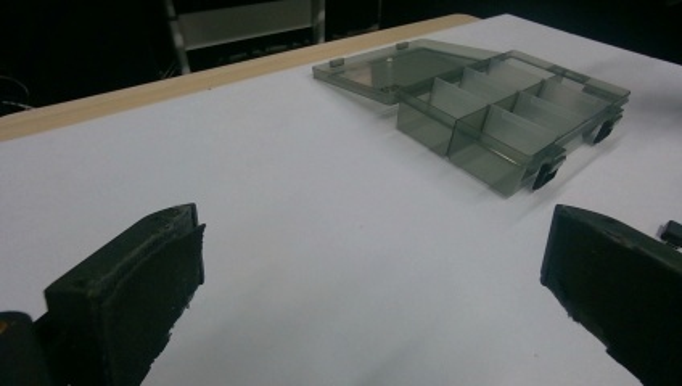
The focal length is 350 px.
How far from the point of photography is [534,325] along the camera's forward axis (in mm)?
201

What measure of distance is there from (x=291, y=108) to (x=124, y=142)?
15.8 centimetres

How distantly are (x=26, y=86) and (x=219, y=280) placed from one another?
4.811ft

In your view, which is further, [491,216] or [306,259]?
[491,216]

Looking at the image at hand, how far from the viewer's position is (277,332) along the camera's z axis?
0.627 feet

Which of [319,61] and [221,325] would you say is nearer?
[221,325]

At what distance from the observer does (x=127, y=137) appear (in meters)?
0.313

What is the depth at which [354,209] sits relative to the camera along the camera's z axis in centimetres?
26.2

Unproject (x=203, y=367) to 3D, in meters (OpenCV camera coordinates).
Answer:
(-0.070, 0.088, 0.176)

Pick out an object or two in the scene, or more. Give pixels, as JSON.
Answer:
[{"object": "smoky see-through plastic box", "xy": [497, 121]}]

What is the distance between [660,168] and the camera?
0.321 metres

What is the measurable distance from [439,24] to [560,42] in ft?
0.651

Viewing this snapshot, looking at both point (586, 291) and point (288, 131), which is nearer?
point (586, 291)

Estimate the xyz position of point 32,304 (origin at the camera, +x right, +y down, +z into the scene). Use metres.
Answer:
(-0.173, 0.063, 0.195)

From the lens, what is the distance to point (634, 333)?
0.221 ft

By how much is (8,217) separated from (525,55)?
1.667 feet

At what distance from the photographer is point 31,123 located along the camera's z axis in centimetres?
35.3

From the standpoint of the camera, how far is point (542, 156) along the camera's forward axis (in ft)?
0.855
